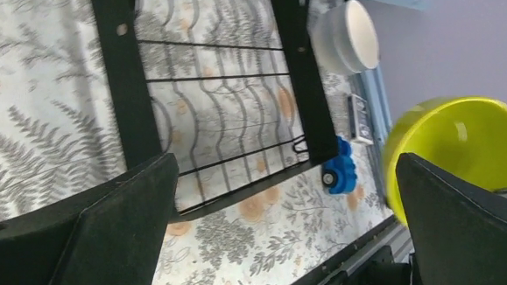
Q: By how much should the gripper move forward to bring its tips level with the rack seen at x=200, y=12?
A: approximately 11.7 inches
Q: teleop check: sideways distance from claw to the yellow-green bowl seen at x=463, y=132?
A: right 5.3 inches
Q: Where does the rack seen at x=200, y=12 sit laterally compared with the fingertips?
A: left 4.3 inches
Q: Advance the TCP 2 inches along its approach direction: would it remain short of the yellow-green bowl seen at x=463, y=132? Answer yes or no.
A: yes
